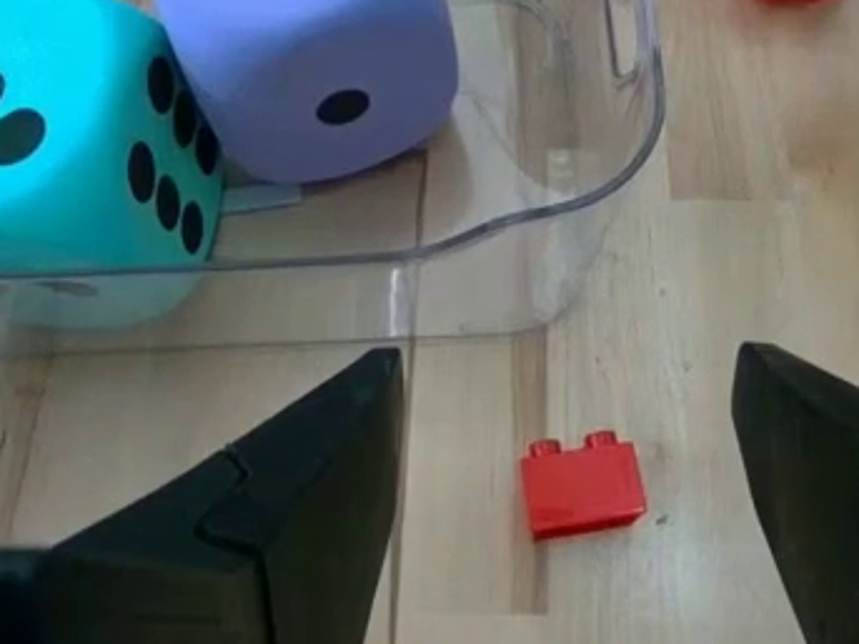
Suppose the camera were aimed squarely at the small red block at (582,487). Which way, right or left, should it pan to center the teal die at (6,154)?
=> left
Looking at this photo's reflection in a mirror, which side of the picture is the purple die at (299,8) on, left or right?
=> right
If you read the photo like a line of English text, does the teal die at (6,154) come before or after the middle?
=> before
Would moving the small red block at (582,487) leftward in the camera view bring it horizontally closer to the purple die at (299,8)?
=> yes
